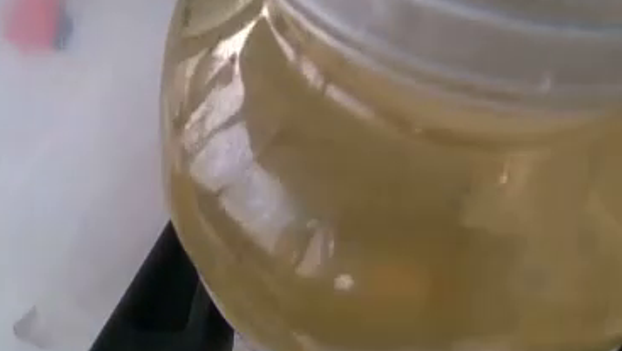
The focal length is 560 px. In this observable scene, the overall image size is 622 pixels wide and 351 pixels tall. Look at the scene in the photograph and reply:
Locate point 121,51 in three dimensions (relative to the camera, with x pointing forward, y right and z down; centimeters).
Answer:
(16.9, -5.7, -3.7)

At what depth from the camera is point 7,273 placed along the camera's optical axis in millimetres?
165

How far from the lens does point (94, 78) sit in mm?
169

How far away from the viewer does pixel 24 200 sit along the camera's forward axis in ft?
0.547

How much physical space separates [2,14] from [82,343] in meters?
0.096

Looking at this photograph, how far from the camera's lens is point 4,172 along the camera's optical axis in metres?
0.161

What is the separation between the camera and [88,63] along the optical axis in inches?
6.52

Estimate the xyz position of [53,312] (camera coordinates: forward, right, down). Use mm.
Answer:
(170, -78, 42)

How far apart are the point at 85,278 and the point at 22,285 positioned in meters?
0.018

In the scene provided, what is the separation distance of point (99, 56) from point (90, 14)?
13 mm

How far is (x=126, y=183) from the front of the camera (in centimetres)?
18.9

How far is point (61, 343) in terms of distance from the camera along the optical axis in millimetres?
168

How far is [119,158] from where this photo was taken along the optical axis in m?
0.185

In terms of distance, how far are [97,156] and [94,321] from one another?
2.04 inches

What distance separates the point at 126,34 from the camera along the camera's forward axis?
6.56 inches

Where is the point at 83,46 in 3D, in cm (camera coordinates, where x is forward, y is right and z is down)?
(16.2, -6.5, -3.7)
